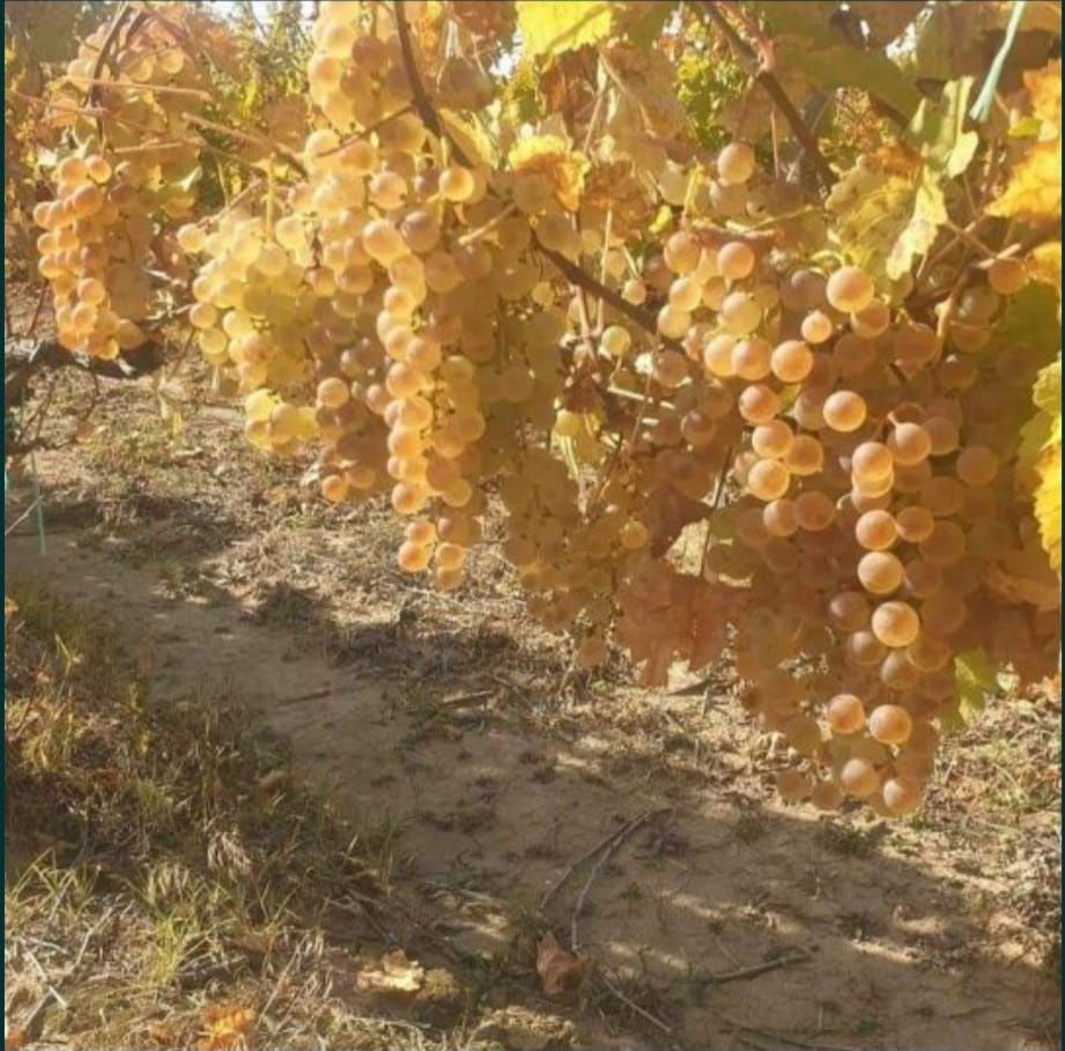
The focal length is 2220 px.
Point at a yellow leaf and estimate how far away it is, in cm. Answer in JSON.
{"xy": [1045, 460], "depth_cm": 75.3}
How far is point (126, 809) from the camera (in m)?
2.200
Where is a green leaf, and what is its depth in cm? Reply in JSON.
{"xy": [887, 213], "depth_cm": 83.0}
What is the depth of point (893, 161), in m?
0.849
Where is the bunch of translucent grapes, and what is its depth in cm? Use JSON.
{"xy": [871, 526], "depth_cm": 82.5}
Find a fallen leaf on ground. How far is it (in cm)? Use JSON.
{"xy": [392, 974], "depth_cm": 192.9}
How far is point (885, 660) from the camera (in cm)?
86.3
